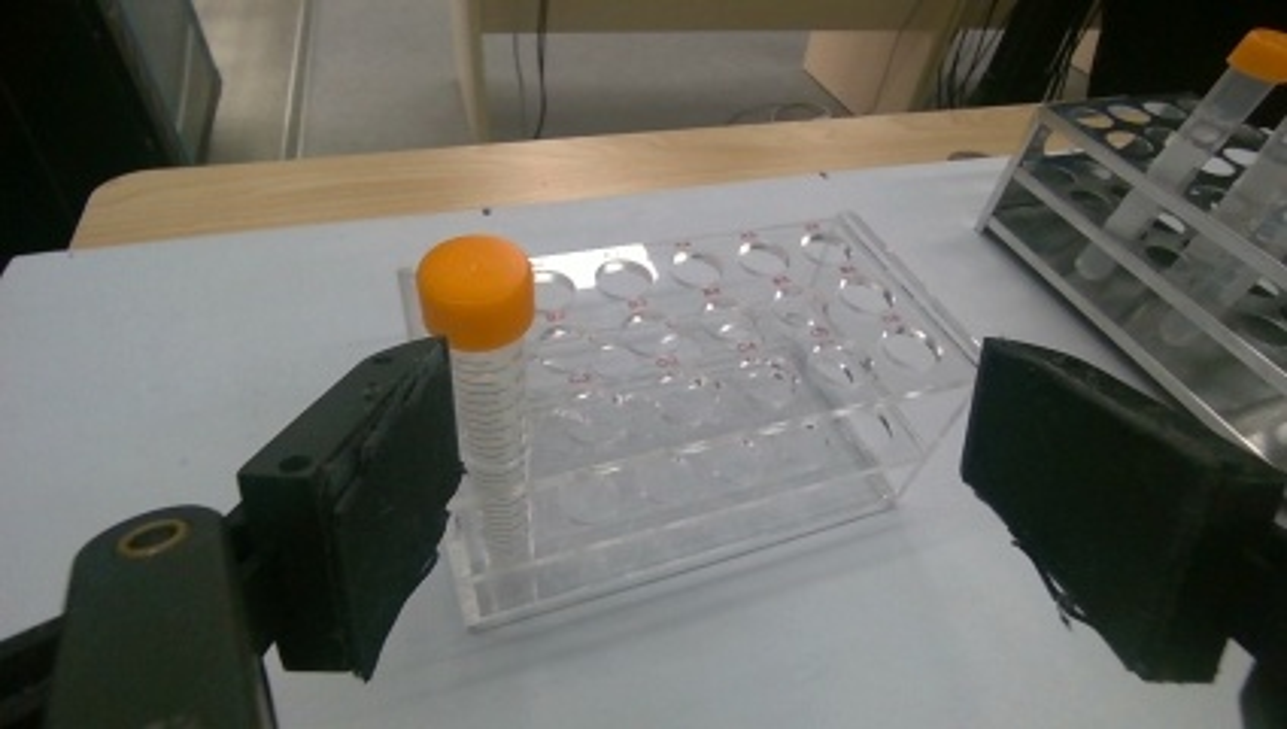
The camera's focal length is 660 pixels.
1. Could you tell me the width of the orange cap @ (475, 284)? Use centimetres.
1.9 centimetres
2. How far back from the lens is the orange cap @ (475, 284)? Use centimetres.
11.5 centimetres
